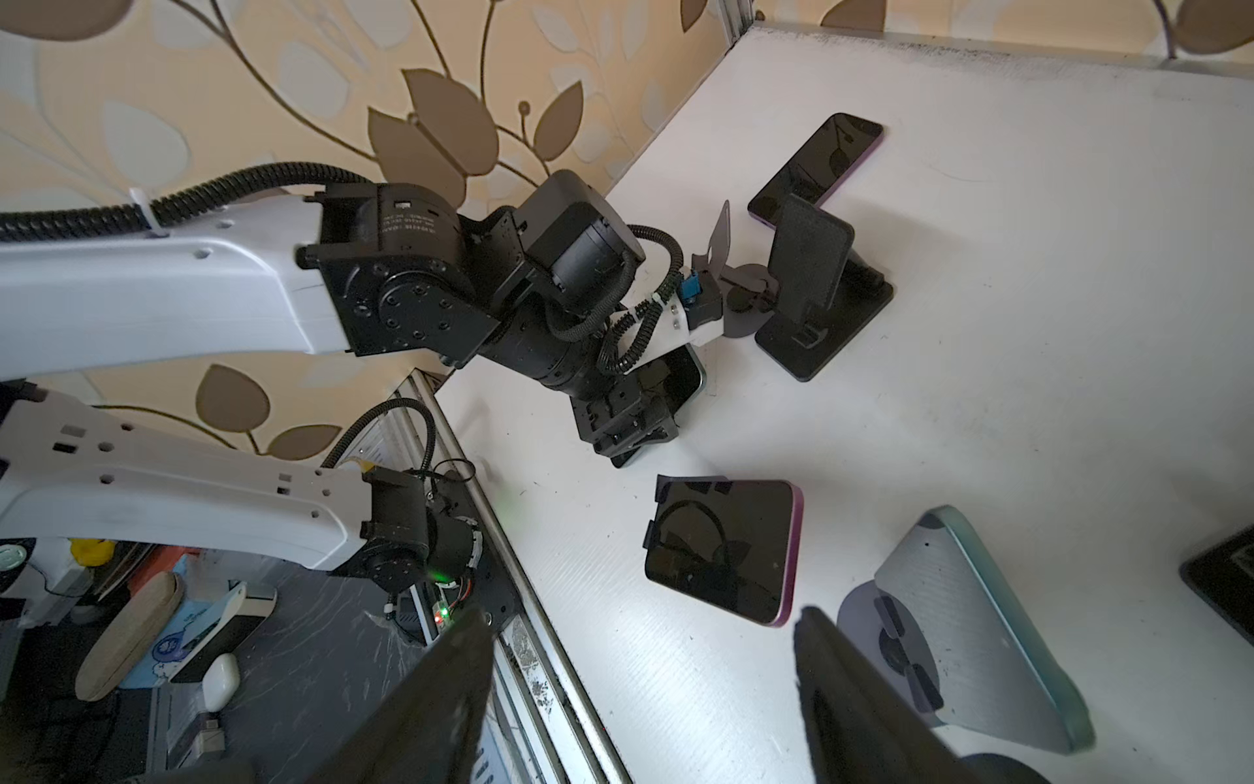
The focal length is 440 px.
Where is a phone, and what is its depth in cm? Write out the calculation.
Location: (846, 137)
Edges: (764, 222), (863, 119)
Size in pixels = √((863 - 764)² + (222 - 119)²) = 143 px
True size ≈ 14.9 cm
Depth = focal length · true size / size in pixels = 440 · 14.9 / 143 = 45.8 cm
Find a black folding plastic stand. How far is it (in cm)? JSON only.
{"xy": [833, 292], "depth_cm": 34.0}
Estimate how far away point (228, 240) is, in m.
0.198
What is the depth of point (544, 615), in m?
0.431
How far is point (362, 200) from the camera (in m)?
0.240
